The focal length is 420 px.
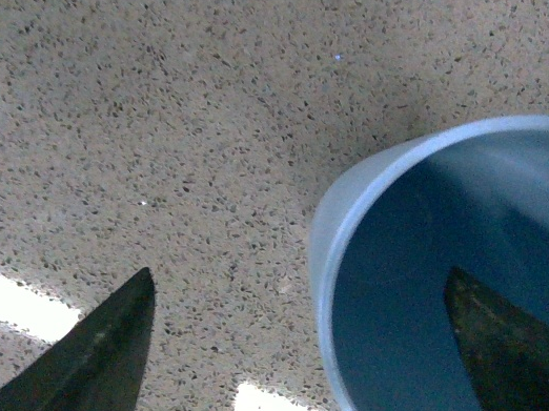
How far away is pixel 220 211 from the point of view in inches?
7.05

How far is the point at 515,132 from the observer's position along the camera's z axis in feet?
0.270

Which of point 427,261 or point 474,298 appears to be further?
point 427,261

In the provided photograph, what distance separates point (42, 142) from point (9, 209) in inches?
1.29

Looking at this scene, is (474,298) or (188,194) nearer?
(474,298)

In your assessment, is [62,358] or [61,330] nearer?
[62,358]

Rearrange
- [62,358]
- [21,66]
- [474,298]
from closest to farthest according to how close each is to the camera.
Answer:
1. [62,358]
2. [474,298]
3. [21,66]

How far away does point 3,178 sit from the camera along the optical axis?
175 mm

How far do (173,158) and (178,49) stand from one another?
0.046 meters

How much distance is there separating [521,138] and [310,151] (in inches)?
3.83

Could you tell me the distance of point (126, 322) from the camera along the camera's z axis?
0.080 meters

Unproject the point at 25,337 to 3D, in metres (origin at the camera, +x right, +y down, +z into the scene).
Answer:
(-0.109, 0.058, 0.179)

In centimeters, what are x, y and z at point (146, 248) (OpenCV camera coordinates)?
(-5.5, 1.9, 17.9)

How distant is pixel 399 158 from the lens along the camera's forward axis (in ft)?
0.268

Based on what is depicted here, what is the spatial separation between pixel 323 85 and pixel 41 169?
0.414ft

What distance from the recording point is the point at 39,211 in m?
0.176

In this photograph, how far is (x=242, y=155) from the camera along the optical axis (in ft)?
0.585

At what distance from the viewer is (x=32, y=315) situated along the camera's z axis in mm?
179

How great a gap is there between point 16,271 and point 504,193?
0.631 ft

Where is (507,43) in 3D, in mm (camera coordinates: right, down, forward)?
(100, -69, 181)

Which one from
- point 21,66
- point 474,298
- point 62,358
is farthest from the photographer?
point 21,66

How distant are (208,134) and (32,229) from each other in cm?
8.7

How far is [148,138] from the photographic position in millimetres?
177
